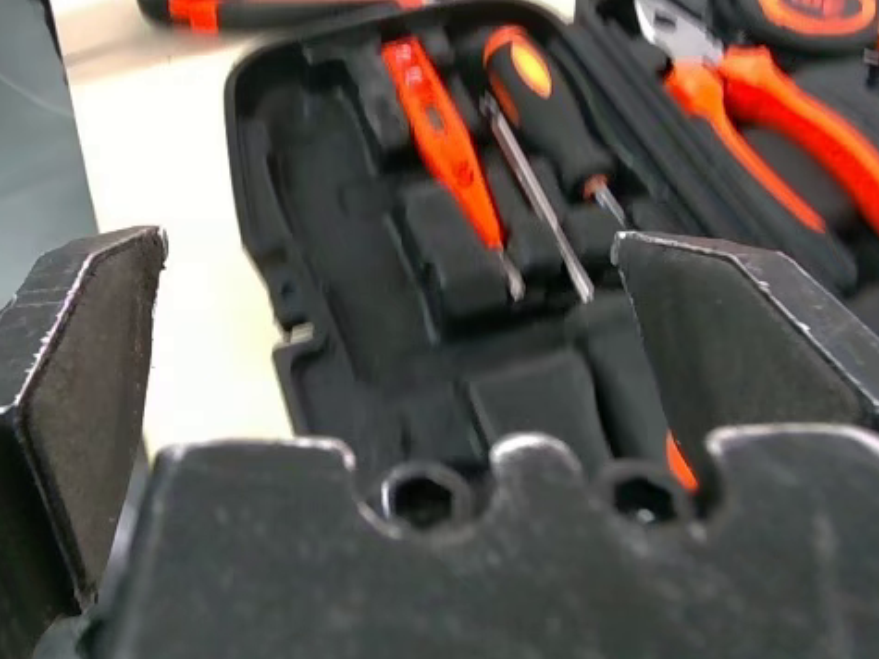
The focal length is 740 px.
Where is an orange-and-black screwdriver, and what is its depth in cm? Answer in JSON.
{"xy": [533, 99], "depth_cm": 27.2}
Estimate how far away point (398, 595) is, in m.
0.042
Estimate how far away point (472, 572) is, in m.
0.043
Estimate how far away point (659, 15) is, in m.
0.298
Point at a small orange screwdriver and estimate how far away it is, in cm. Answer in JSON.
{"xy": [448, 154], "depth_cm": 25.6}
